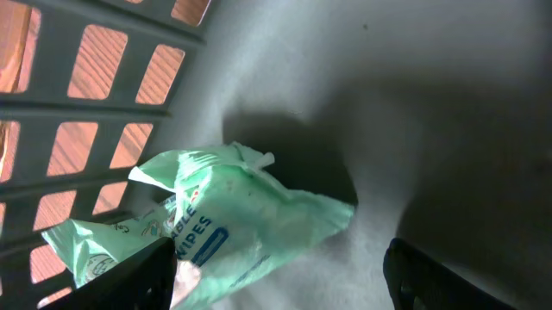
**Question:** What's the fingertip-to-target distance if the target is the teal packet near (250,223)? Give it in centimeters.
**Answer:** 1.4 centimeters

